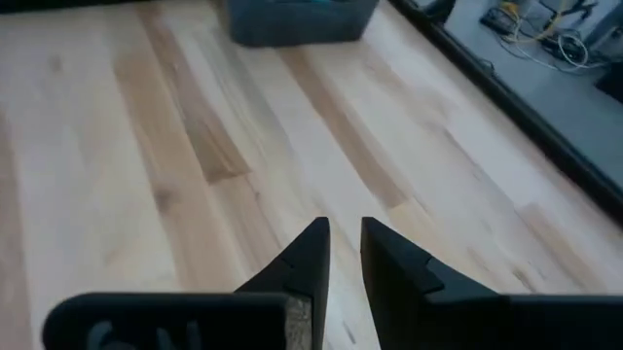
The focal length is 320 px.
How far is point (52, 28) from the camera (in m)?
0.338
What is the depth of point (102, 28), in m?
0.350
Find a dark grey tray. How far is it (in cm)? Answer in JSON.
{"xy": [303, 22], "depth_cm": 37.5}
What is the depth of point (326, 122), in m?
0.331
